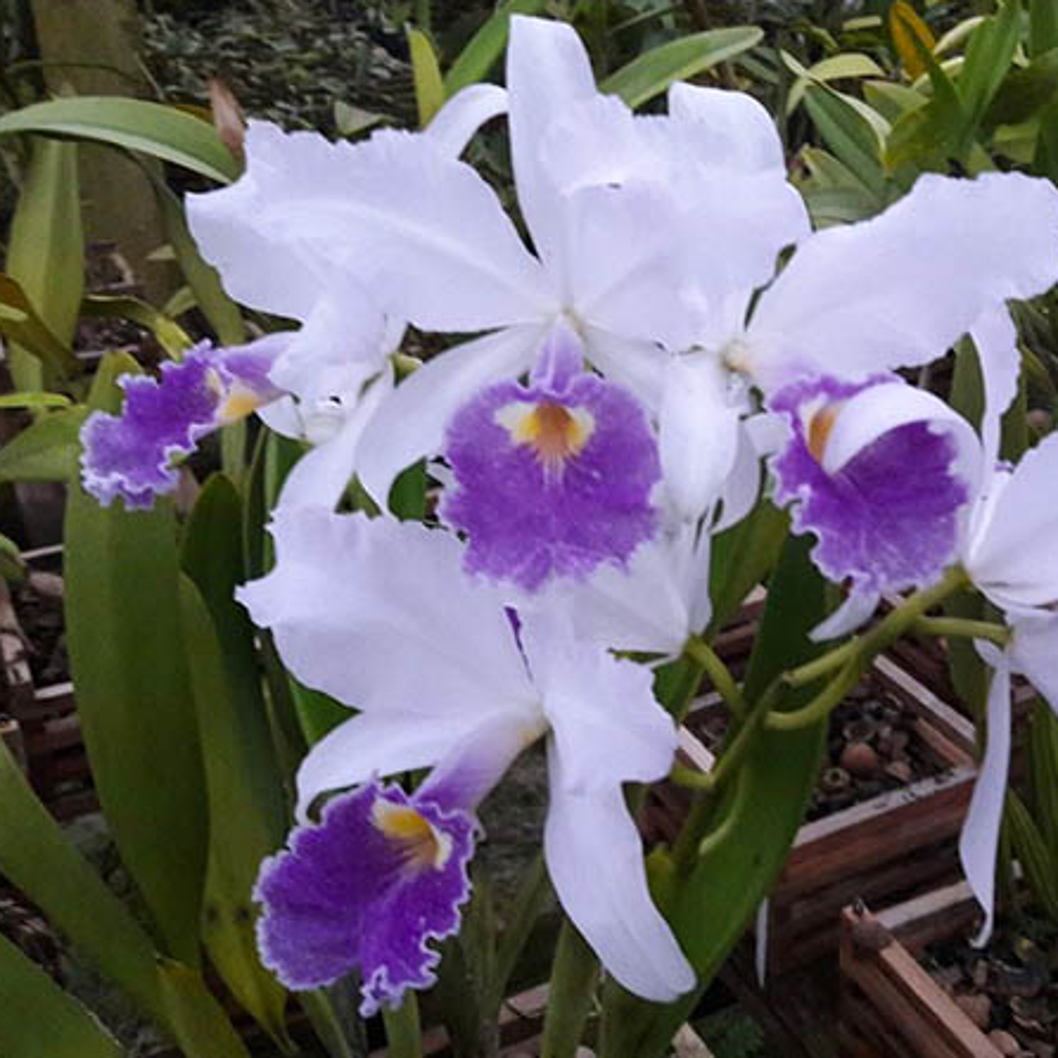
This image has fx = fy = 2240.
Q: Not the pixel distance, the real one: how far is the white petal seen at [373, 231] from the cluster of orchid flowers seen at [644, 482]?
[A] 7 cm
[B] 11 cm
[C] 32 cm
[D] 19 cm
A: [B]
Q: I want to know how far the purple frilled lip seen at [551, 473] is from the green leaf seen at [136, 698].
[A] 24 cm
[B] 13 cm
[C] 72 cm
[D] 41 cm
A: [A]
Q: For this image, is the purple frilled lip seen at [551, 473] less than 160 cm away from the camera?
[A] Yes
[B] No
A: [A]
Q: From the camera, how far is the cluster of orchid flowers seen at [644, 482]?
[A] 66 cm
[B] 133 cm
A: [A]
